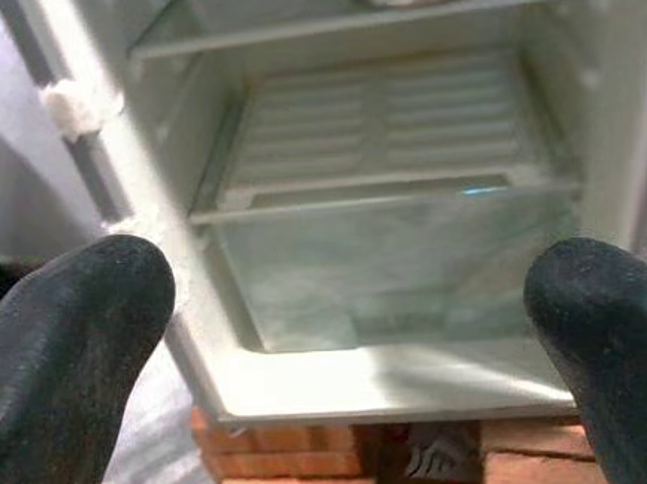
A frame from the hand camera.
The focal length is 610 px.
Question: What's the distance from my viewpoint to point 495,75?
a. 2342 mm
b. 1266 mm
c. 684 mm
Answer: c. 684 mm

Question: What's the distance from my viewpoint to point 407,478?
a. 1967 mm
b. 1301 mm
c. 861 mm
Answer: c. 861 mm

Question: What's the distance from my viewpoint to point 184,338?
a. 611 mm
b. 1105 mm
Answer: a. 611 mm

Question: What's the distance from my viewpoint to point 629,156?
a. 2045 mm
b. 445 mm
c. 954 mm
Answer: b. 445 mm

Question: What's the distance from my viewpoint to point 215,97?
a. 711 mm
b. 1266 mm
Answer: a. 711 mm

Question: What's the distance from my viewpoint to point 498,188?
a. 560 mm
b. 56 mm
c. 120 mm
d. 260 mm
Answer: a. 560 mm

